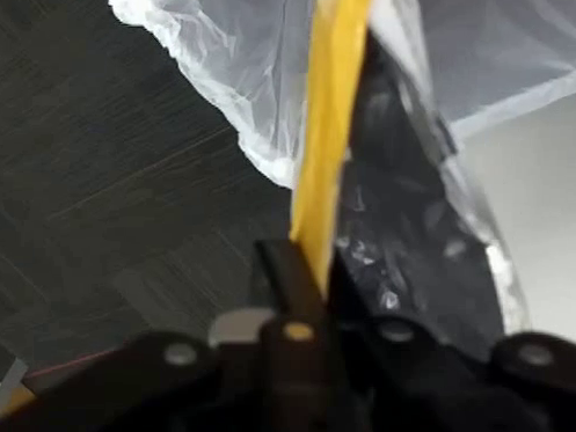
The estimated depth of point <383, 204> from the camera is 6.6 inches.
Point <269, 424> and point <539, 93> are 26.0 inches apart.
As far as I can tell, point <6, 36> is 70.4 inches from the camera.
From where the picture was taken, point <269, 424> is about 3.9 inches away.
Measured point to point, point <383, 204> and point <153, 312> are 88.5 inches apart.
